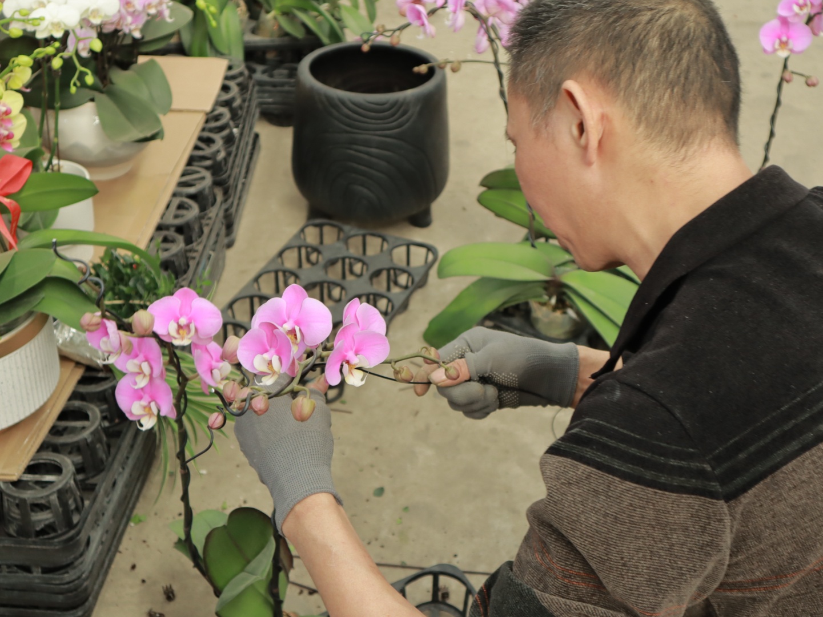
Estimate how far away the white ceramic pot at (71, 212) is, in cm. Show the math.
Edges: (74, 162), (72, 258)
Real size ≈ 14.8 cm
Apparent size = √((74 - 72)² + (258 - 162)²) = 96 px
Focal length ≈ 970 px
Distance = focal length × real size / apparent size = 970 × 14.8 / 96 = 149.5 cm
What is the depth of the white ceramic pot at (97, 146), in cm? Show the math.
Edges: (59, 111), (130, 169)
Real size ≈ 15.6 cm
Apparent size = √((130 - 59)² + (169 - 111)²) = 92 px
Distance = focal length × real size / apparent size = 970 × 15.6 / 92 = 164.5 cm
